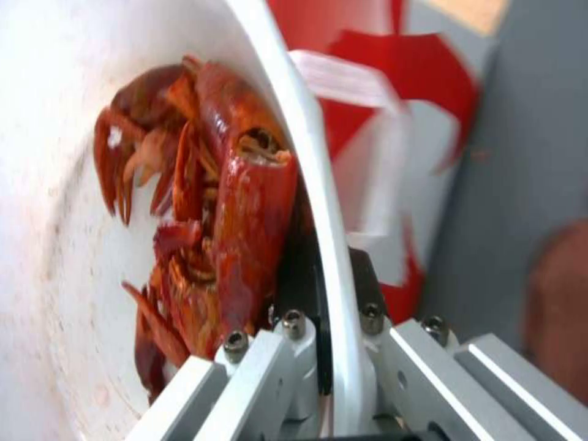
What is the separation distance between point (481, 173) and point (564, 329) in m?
0.13

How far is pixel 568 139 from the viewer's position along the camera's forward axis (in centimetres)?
25.6

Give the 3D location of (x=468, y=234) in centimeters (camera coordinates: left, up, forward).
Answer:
(-18.5, -1.1, 31.6)

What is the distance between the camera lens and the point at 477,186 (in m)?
0.31

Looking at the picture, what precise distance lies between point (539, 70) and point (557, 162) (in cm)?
6.8

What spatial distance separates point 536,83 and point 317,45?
8.19 inches

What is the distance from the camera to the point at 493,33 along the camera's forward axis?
314 millimetres

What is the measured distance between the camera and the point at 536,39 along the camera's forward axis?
28.2 cm

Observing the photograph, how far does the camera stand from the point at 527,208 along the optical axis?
276mm

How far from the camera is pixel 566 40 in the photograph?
0.864ft

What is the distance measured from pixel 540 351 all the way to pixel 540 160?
126mm

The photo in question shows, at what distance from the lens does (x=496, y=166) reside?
30.0 cm

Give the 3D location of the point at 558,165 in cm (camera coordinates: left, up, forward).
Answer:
(-23.1, 3.7, 26.0)

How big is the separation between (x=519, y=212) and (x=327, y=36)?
0.23 m

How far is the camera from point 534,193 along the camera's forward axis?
0.27 metres

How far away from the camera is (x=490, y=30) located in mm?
314

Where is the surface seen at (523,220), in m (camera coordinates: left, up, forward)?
(-0.215, 0.000, 0.278)
